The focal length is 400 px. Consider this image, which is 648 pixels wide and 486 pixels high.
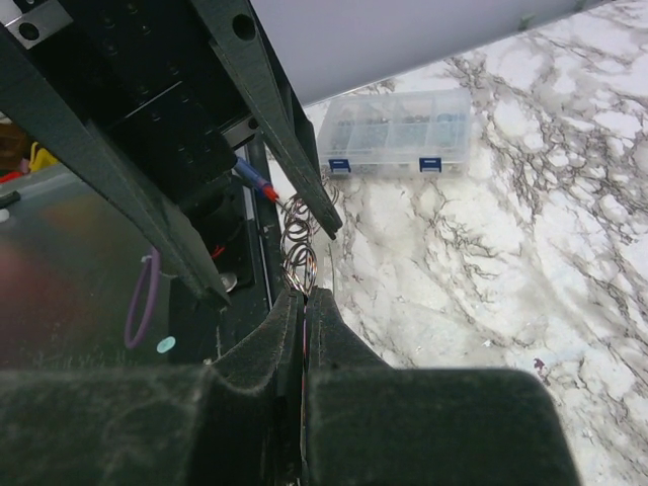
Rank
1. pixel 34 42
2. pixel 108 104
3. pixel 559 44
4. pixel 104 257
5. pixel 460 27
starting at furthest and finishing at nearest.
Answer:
pixel 460 27
pixel 559 44
pixel 104 257
pixel 108 104
pixel 34 42

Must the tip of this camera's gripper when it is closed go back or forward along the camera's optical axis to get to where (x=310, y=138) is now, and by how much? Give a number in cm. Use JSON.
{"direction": "forward", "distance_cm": 4.4}

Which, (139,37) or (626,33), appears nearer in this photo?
(139,37)

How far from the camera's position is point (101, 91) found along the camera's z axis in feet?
0.514

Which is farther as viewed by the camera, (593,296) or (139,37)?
(593,296)

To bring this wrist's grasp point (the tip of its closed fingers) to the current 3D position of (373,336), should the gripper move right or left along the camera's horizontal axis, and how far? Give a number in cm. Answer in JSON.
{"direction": "right", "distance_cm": 5.3}

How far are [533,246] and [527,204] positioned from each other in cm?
6.1

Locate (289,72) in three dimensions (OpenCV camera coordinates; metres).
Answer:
(-0.067, -0.307, 0.699)

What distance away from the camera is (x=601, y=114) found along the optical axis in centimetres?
51.5

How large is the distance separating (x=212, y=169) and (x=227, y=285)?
1.022 feet

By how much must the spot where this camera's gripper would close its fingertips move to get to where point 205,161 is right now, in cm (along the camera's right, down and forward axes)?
(-5.4, -6.1, 4.4)

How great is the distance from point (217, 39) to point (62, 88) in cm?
5.9

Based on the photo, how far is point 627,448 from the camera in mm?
305

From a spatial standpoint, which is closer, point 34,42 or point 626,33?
point 34,42

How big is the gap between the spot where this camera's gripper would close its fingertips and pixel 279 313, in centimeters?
3.6

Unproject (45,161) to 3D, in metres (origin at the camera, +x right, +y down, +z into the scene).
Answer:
(-1.389, -0.416, 1.931)

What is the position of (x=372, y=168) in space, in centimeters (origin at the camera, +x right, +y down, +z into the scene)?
(6.0, -10.4, 53.3)

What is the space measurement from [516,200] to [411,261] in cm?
14.7

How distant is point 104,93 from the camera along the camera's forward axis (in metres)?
0.157

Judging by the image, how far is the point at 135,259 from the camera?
1.844 feet

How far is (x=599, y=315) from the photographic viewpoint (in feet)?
1.207

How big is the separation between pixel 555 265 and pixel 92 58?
426 mm

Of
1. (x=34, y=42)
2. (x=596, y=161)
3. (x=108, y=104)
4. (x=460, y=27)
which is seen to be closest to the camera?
(x=34, y=42)

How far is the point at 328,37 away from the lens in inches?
26.37

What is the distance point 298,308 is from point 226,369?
0.158ft

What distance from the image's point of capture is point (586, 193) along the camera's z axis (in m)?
0.449

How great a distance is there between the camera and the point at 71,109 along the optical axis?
0.139 meters
